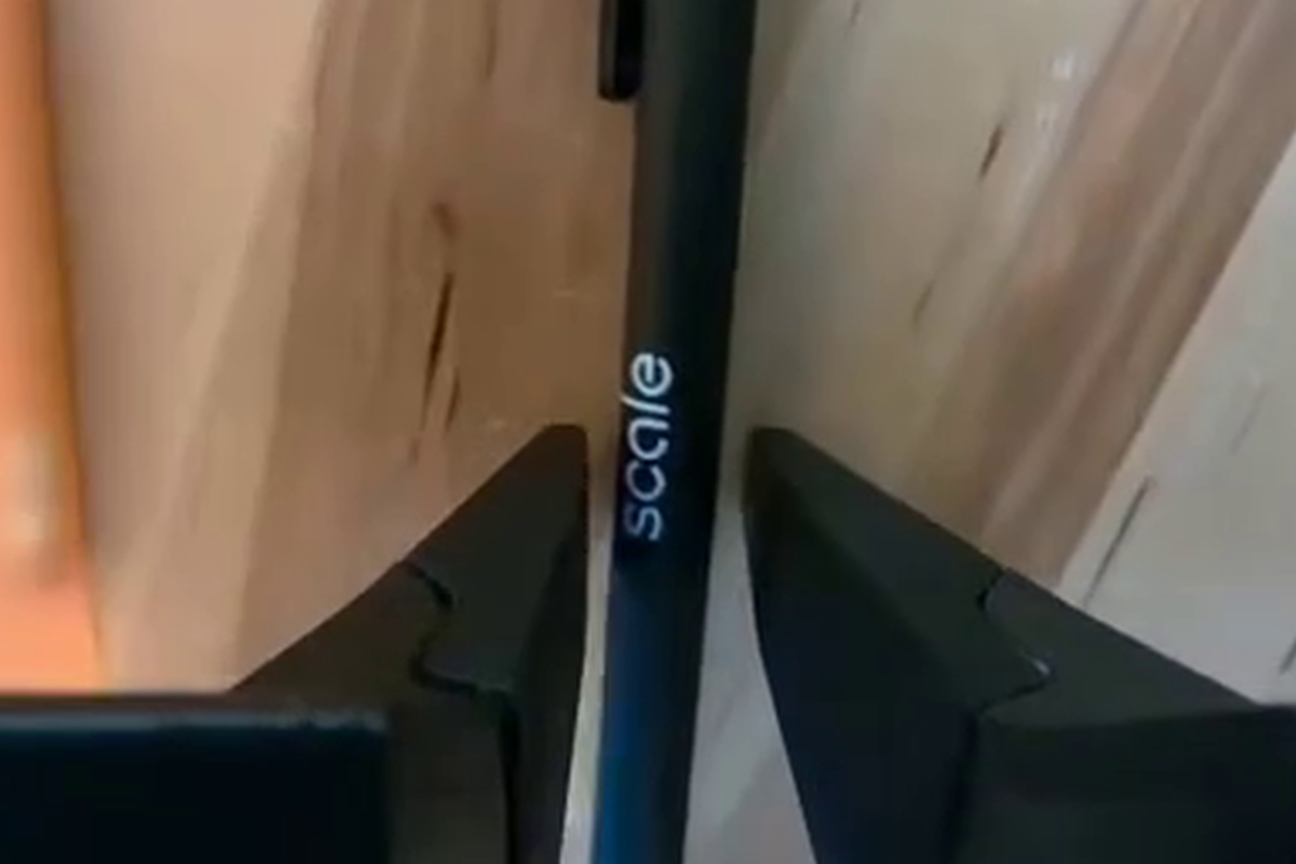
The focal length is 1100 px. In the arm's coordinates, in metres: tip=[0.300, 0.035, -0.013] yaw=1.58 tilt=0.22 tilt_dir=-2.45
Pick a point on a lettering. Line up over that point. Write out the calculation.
Lettering: pixel (646, 450)
Going straight down, the gripper lands at: (685, 483)
Error right in the image ≈ -0.003 m
Error up in the image ≈ 0.007 m
Image right, in the arm's axes = (cos(yaw), sin(yaw)) = (cos(1.58), sin(1.58)) = (-0.009, 1.000)
Image up, in the arm's axes = (-sin(yaw), cos(yaw)) = (-1.000, -0.009)
Move = error right · image right + error up · image up = -0.003 · (-0.009, 1.000) + 0.007 · (-1.000, -0.009) = (-0.007, -0.003) m
New position = tip + move = (0.300, 0.035) + (-0.007, -0.003) = (0.293, 0.032) m
Length of the move = √((-0.007)² + (-0.003)²) = 0.008 m
Lined up before moving (within 0.02 m)? 0.008 < 0.02, so yes
